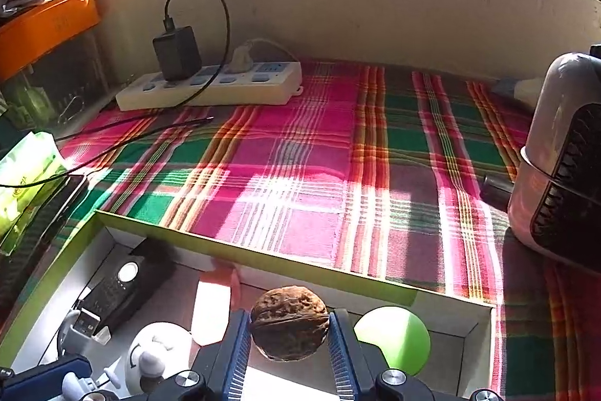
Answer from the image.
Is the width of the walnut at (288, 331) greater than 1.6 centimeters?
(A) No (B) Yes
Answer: (B)
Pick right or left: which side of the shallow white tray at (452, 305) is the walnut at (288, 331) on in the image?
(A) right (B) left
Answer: (B)
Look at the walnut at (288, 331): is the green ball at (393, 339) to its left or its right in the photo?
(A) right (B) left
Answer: (A)
